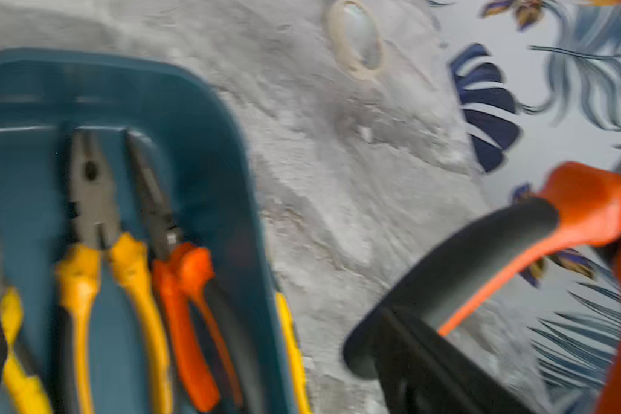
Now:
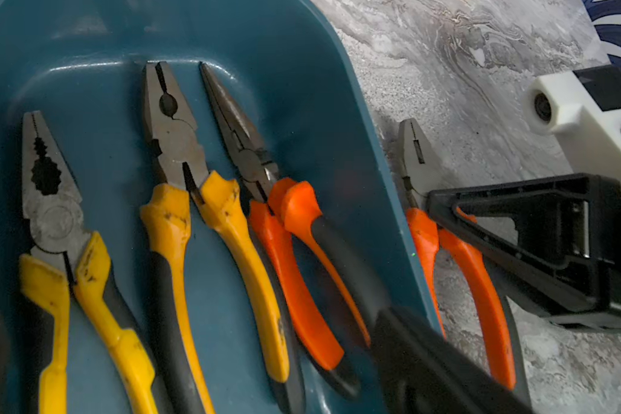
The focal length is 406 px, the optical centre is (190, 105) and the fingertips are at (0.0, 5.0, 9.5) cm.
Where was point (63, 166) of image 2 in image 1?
out of view
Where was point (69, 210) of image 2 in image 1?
out of view
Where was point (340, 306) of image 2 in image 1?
[217, 358]
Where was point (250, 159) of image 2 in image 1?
[158, 224]
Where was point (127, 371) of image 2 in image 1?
out of view
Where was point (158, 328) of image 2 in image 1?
[57, 377]
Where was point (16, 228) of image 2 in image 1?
out of view
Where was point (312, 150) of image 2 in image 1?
[211, 218]
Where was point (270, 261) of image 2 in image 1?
[166, 315]
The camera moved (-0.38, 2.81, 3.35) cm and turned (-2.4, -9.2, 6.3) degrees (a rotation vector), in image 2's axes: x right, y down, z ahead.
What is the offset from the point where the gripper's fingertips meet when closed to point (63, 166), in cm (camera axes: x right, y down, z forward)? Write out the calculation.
In image 1: out of view, so can't triangulate
Depth by eye ≈ 16.7 cm
Right of the camera = (x - centre x) · depth / focal length = (63 - 190) · 16.7 / 406 = -5.2 cm
Down from the camera = (y - centre y) · depth / focal length = (166 - 105) · 16.7 / 406 = 2.5 cm
From the fingertips = (right, down, depth) - fingertips = (-5.2, 2.5, 16.7) - (0.0, 5.0, 9.5) = (-5.2, -2.5, 7.2) cm
Between the fingers? no
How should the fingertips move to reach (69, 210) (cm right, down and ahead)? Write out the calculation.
In image 1: out of view, so can't triangulate
Depth by eye ≈ 16.2 cm
Right of the camera ≈ -4.8 cm
Down from the camera ≈ 3.9 cm
From the fingertips = (right, down, depth) - fingertips = (-4.8, 3.9, 16.2) - (0.0, 5.0, 9.5) = (-4.8, -1.1, 6.7) cm
Between the fingers? no
